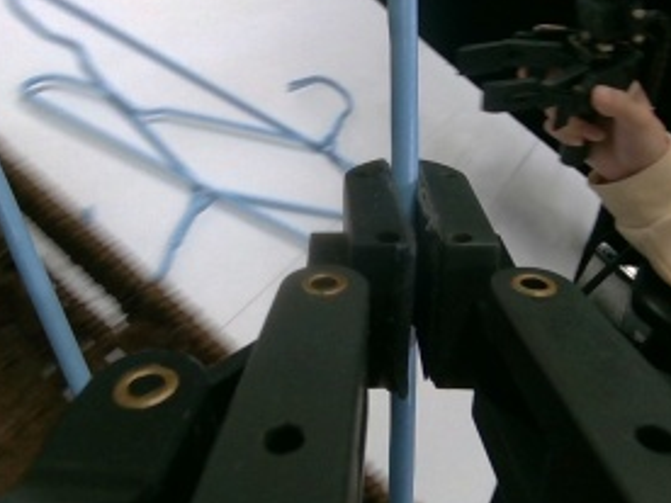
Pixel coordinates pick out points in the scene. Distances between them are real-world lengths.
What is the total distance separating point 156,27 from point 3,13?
107 millimetres

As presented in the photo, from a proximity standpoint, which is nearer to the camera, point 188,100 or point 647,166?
point 188,100

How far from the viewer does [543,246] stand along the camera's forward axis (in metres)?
0.51

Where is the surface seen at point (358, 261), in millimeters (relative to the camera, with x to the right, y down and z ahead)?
(4, 2, 88)

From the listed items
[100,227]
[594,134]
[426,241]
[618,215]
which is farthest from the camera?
[618,215]

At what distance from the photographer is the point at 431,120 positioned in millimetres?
547

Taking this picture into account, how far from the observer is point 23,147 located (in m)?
0.33

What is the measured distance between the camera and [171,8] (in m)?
0.47

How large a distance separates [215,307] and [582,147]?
344mm

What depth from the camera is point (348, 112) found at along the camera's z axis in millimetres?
492

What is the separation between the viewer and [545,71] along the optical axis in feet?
1.41

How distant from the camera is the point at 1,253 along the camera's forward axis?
0.777 feet

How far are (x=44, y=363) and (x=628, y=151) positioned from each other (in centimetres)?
45.2

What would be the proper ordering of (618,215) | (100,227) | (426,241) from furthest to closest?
(618,215), (100,227), (426,241)

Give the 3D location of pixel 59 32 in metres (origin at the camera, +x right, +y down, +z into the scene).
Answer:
(-0.202, -0.161, 0.395)

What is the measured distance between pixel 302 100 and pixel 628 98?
0.27 meters

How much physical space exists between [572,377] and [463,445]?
12.31 inches

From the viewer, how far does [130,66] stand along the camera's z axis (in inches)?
15.99

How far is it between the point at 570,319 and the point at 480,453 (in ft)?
1.02

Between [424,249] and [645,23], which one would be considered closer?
[424,249]

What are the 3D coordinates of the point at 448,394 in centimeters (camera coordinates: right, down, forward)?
(7.9, 10.0, 36.3)

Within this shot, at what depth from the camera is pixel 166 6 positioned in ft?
1.53

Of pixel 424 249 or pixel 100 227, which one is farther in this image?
pixel 100 227
